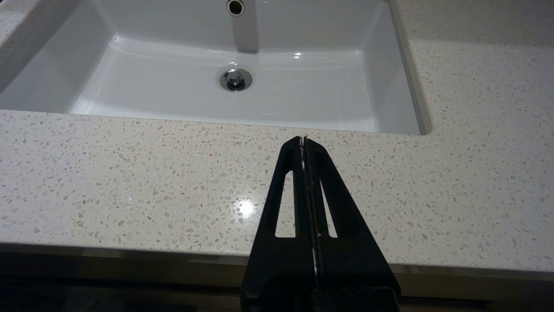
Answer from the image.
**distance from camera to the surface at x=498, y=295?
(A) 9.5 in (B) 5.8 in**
A

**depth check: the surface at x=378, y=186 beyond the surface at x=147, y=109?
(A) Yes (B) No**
B

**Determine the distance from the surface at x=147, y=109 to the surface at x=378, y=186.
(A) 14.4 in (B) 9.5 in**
A

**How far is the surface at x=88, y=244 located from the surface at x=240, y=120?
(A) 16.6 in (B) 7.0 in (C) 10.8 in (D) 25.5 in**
C

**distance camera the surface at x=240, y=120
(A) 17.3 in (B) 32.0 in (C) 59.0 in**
A

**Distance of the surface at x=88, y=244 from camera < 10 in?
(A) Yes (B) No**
A

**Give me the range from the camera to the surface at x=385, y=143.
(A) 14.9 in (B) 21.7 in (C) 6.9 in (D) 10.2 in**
D

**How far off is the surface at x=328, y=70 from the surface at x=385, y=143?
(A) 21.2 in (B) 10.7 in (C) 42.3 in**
B

